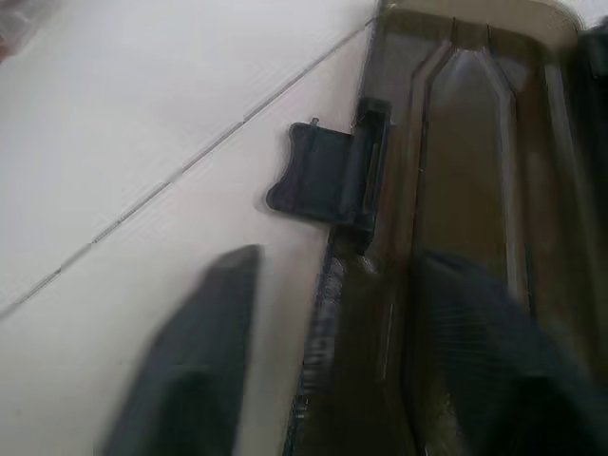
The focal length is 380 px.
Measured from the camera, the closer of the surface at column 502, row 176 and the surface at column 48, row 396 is the surface at column 48, row 396.
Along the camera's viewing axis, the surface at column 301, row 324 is 0.096 m out.
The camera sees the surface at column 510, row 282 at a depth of 0.102 m.
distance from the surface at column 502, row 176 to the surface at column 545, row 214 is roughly 0.018 m
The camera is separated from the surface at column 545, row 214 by 0.118 m.
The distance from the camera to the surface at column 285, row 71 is 0.132 m.
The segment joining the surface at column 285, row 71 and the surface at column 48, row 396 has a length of 0.116 m.
